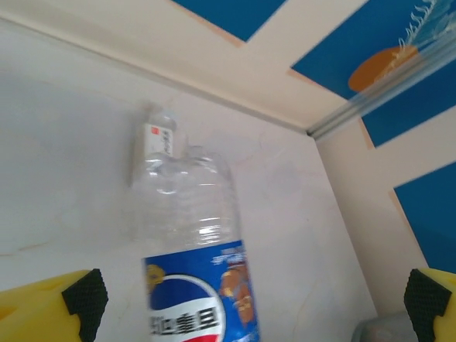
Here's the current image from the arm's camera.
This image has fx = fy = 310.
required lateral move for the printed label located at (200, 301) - Left.
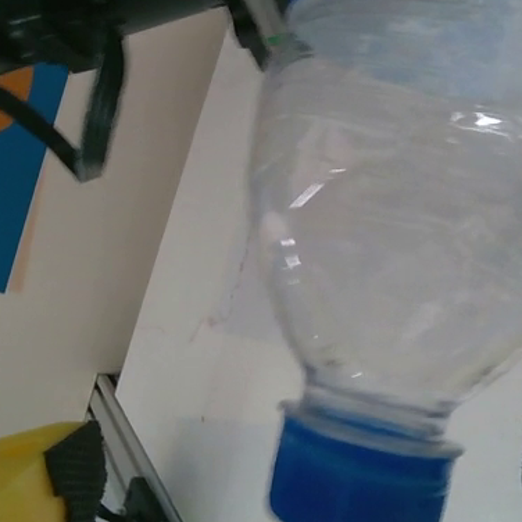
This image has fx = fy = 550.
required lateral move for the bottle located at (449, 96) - Right.
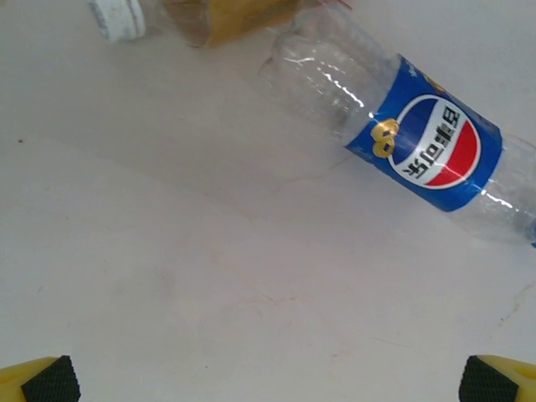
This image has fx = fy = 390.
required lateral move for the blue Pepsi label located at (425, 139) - Right.
